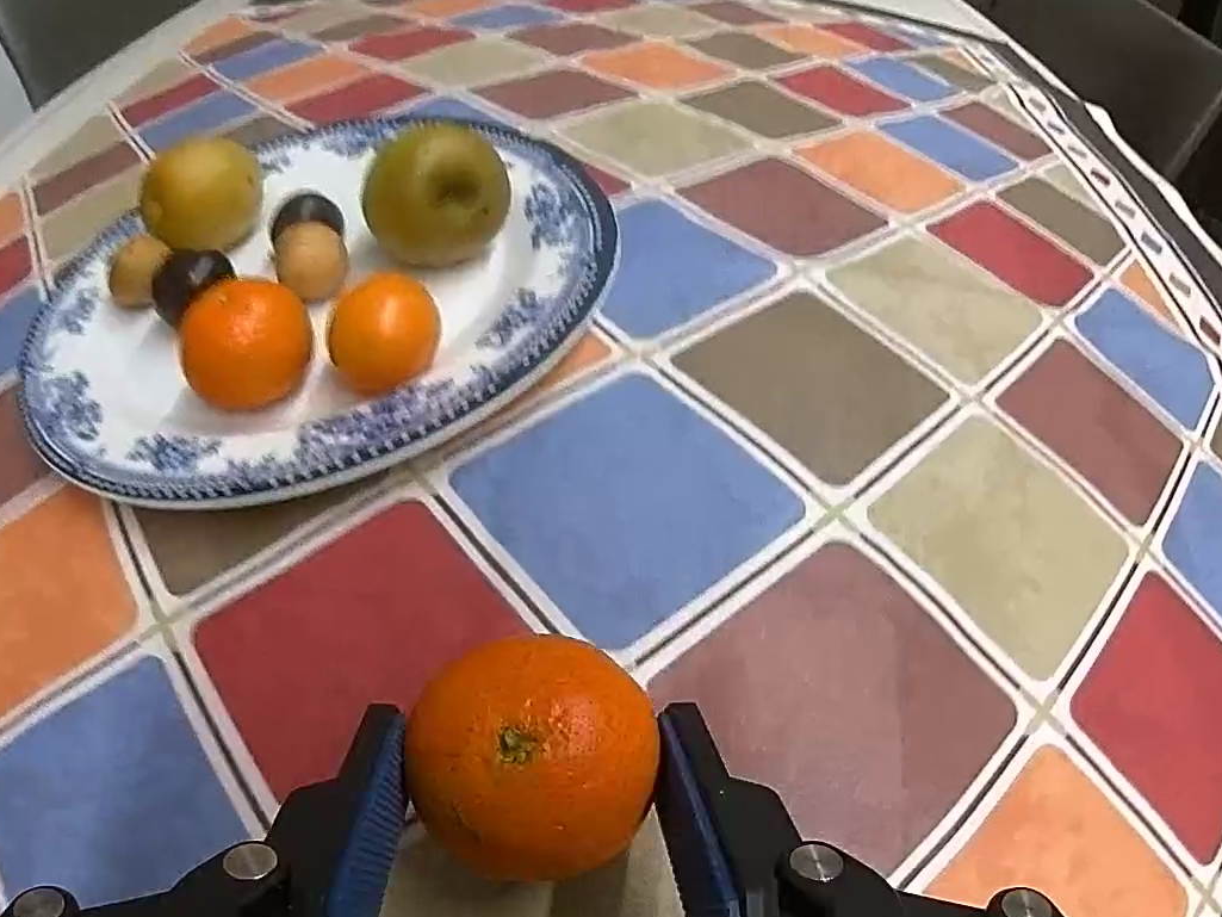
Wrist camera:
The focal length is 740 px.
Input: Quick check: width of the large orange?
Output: 3.8 centimetres
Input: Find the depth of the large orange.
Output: 10.0 centimetres
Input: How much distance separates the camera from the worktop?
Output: 20.7 centimetres
